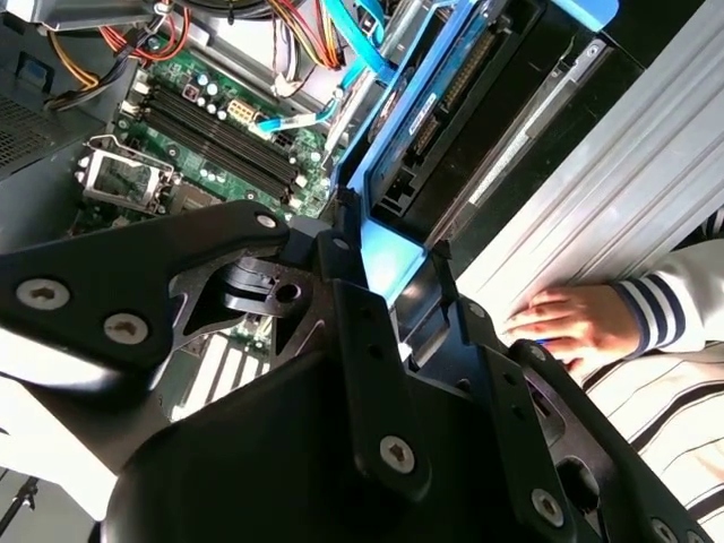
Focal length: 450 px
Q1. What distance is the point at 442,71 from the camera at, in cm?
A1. About 13.0 centimeters

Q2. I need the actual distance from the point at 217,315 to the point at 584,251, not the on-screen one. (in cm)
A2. About 43.8 centimeters

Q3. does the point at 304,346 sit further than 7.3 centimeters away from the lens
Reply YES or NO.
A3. YES

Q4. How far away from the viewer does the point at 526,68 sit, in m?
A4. About 0.123 meters

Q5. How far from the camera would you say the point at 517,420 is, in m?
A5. About 0.084 meters

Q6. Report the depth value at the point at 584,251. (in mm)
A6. About 454 millimeters

